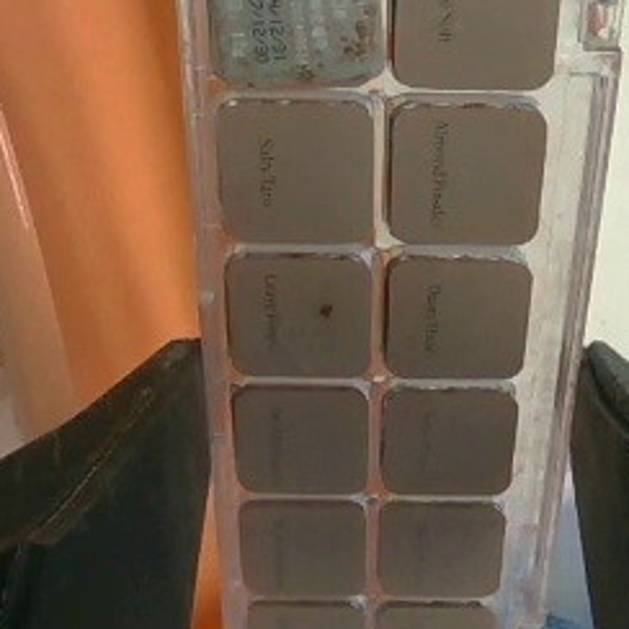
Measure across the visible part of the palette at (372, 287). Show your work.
Actual size ~ 5.2 cm
Edges: (199, 287), (589, 287)
Apparent size = 589 - 199 = 390 px
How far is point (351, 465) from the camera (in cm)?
14.7
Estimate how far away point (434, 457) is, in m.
0.146
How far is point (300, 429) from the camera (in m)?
0.143
